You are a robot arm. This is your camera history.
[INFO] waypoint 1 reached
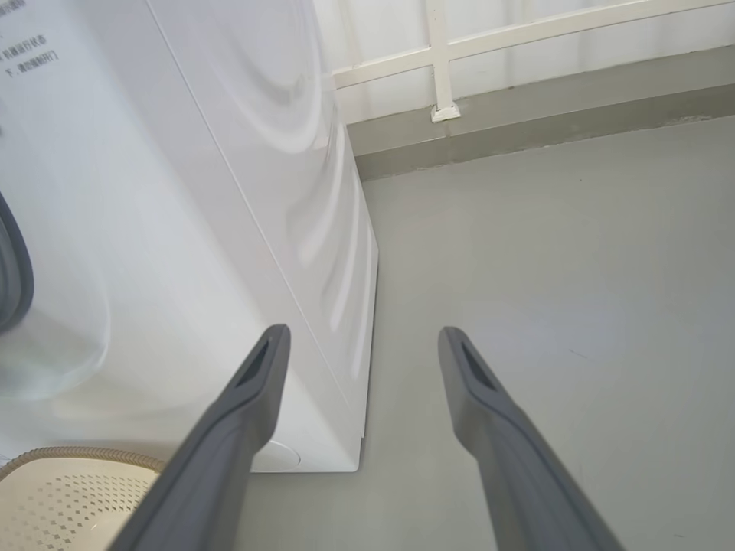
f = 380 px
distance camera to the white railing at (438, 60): 83.0 cm
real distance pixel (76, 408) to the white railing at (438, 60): 89.0 cm
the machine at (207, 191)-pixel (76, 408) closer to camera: the machine at (207, 191)
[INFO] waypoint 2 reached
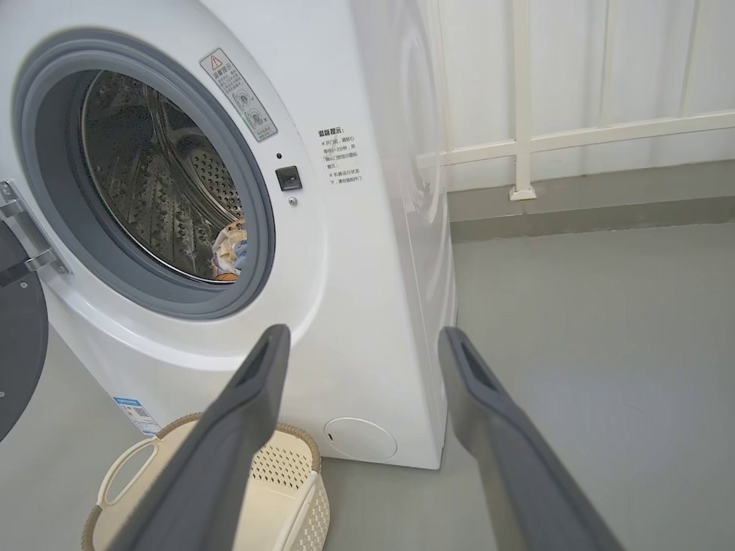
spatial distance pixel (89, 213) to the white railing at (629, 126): 115.4 cm
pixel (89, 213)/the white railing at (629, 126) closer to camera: pixel (89, 213)
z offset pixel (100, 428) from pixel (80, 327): 22.2 cm
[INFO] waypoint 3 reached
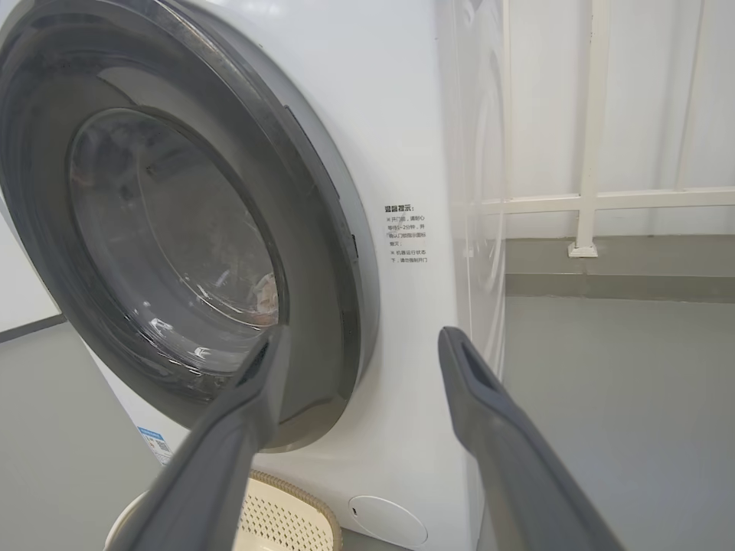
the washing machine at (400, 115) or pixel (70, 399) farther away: pixel (70, 399)
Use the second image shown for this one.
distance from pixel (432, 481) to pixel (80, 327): 55.7 cm
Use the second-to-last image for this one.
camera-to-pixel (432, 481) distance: 51.9 cm
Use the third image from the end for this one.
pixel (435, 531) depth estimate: 36.0 cm
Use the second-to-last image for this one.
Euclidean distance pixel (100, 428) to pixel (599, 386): 95.3 cm
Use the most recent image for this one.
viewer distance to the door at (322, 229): 25.0 cm
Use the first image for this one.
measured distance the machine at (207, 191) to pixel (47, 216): 10.9 cm
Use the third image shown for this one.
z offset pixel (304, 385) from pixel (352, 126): 7.3 cm
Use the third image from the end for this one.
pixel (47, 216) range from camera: 21.5 cm
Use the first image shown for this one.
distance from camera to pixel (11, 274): 25.1 cm
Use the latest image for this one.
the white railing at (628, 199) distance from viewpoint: 90.3 cm
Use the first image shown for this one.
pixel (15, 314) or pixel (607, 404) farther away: pixel (607, 404)
